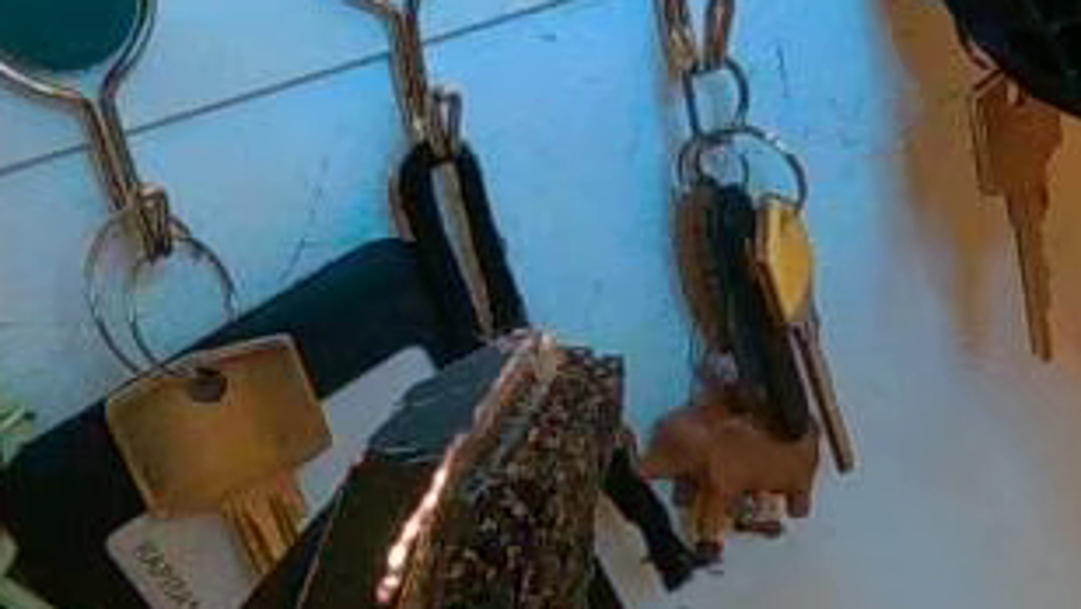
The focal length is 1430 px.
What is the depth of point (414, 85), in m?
0.204
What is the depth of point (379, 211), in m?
0.208
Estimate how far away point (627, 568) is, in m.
0.243
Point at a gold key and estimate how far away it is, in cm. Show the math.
Pixel: (215, 435)
Endpoints: (148, 500), (325, 423)
Span in pixels = √((325 - 148)² + (500 - 423)²) = 193 px
Actual span ≈ 2.5 cm
Depth = focal length × actual span / span in pixels = 1430 × 2.5 / 193 = 18.5 cm
